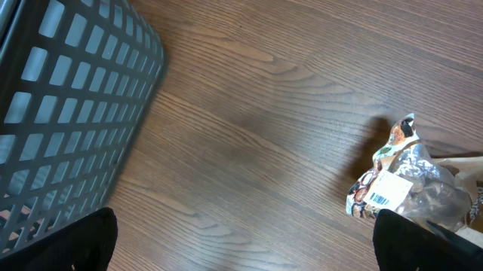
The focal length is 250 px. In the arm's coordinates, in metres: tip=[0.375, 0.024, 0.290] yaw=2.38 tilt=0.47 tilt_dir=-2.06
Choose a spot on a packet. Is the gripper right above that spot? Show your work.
Packet: pixel (408, 185)
Spot straight below the gripper: (267, 156)
Gap right in the image ≈ 0.180 m
Gap up in the image ≈ -0.028 m
Image right, in the arm's axes = (cos(yaw), sin(yaw)) = (cos(2.38), sin(2.38)) = (-0.724, 0.690)
Image up, in the arm's axes = (-sin(yaw), cos(yaw)) = (-0.690, -0.724)
Move = gap right × image right + gap up × image up = 0.180 × (-0.724, 0.690) + (-0.028) × (-0.690, -0.724) = (-0.111, 0.144) m
New position = tip + move = (0.375, 0.024) + (-0.111, 0.144) = (0.264, 0.168) m
Distance to move = √((-0.111)² + 0.144²) = 0.182 m
Lined up (within 0.02 m)? 0.182 ≥ 0.02, so no
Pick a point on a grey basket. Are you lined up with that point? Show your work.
Grey basket: pixel (84, 59)
Spot straight below the gripper: (267, 156)
Gap right in the image ≈ -0.171 m
Gap up in the image ≈ 0.106 m
Image right, in the arm's axes = (cos(yaw), sin(yaw)) = (cos(2.38), sin(2.38)) = (-0.724, 0.690)
Image up, in the arm's axes = (-sin(yaw), cos(yaw)) = (-0.690, -0.724)
Move = gap right × image right + gap up × image up = -0.171 × (-0.724, 0.690) + 0.106 × (-0.690, -0.724) = (0.051, -0.195) m
New position = tip + move = (0.375, 0.024) + (0.051, -0.195) = (0.426, -0.171) m
Distance to move = √(0.051² + (-0.195)²) = 0.202 m
Lined up (within 0.02 m)? 0.202 ≥ 0.02, so no
